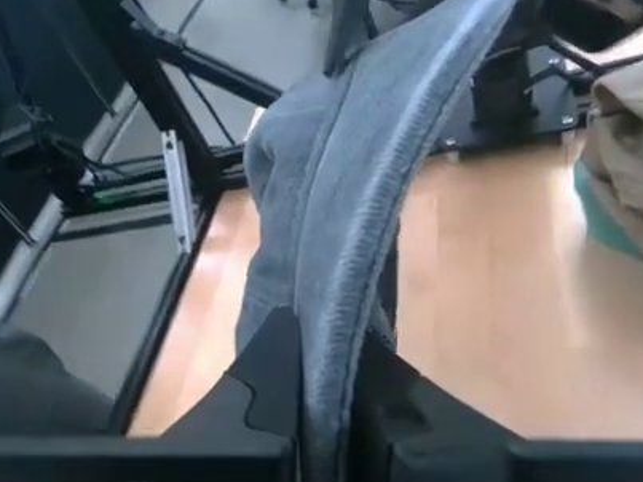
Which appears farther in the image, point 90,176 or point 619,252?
point 90,176

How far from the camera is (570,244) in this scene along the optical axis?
472 millimetres

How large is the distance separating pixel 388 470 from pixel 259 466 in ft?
0.107

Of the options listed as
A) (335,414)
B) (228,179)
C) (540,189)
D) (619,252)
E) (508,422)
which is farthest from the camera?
(228,179)

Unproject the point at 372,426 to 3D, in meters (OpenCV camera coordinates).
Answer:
(0.006, 0.024, 0.068)

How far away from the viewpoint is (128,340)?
57.2 cm

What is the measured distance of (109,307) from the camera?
2.054 feet

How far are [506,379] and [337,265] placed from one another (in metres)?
0.368

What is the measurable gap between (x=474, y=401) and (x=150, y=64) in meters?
0.481

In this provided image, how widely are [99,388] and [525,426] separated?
0.414m

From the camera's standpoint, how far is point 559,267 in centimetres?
45.9

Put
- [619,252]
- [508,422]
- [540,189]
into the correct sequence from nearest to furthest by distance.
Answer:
[508,422]
[619,252]
[540,189]

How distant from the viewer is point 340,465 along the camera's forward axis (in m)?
0.074

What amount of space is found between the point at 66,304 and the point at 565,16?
0.647 m

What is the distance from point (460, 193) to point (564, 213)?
99 millimetres

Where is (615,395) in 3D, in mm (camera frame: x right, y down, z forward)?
(197, 105, 375)

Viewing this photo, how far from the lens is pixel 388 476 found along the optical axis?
62 millimetres

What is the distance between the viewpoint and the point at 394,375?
0.254ft

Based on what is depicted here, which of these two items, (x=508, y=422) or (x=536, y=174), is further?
(x=536, y=174)

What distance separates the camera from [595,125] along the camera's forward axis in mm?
380

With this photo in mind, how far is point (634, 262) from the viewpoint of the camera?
441mm

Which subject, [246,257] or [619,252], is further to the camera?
[246,257]

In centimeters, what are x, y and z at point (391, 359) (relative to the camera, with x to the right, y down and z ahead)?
(1.1, 1.9, 8.3)
